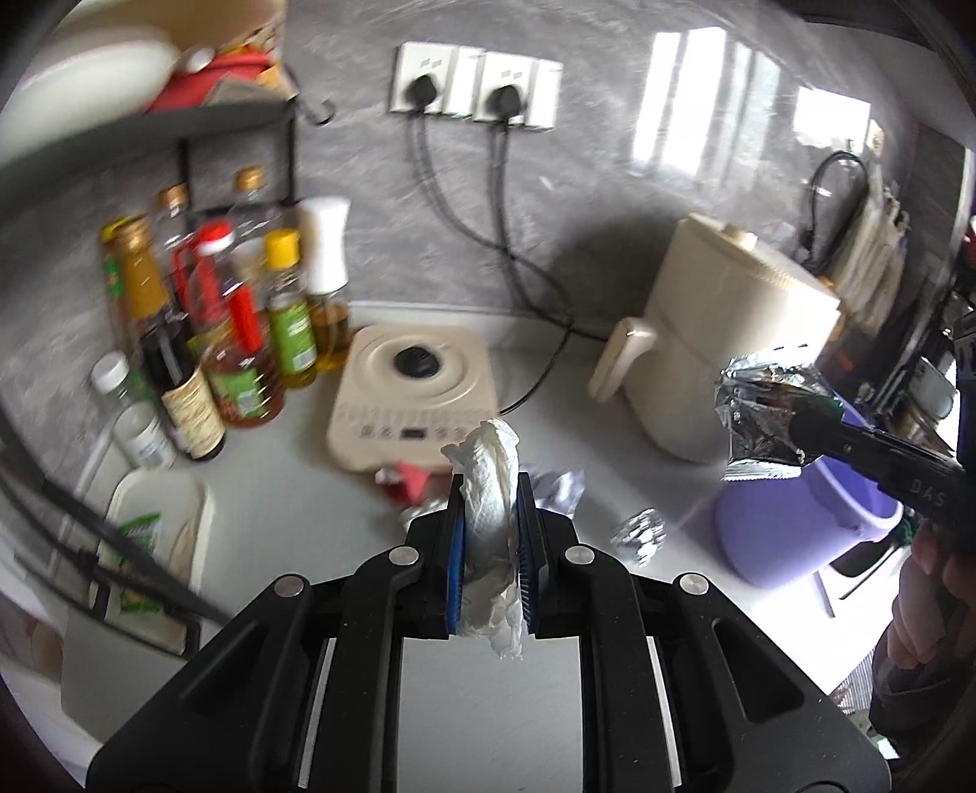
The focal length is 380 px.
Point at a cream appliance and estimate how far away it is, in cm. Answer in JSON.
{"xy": [418, 387], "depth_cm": 40.6}
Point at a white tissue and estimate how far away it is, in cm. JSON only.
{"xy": [486, 458], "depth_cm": 10.8}
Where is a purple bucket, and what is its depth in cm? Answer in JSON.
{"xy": [778, 529], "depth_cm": 24.6}
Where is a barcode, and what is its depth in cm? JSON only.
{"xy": [303, 359], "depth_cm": 39.3}
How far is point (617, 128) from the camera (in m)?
0.35
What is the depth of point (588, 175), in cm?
39.1
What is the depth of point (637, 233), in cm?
44.7
